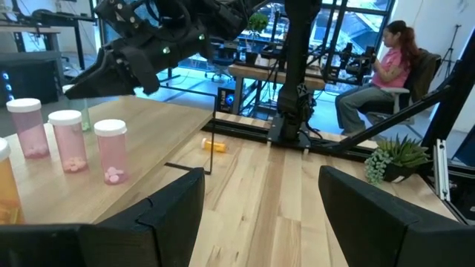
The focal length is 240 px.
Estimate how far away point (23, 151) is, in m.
0.259
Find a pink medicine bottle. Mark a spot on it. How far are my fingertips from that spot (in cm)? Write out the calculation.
Where the fingertips would meet: at (262, 177), depth ≈ 11.0 cm
Pink medicine bottle: at (109, 128), depth ≈ 22.3 cm
Forward = object depth − fingertip depth = 22.3 − 11.0 = 11.3 cm
Right of the fingertips ≈ -13.2 cm
Down from the fingertips ≈ -2.6 cm
Total distance = √(forward² + right² + down²) = √(11.3² + (-13.2)² + (-2.6)²) = 17.6 cm
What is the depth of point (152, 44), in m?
0.322
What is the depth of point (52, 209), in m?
0.200
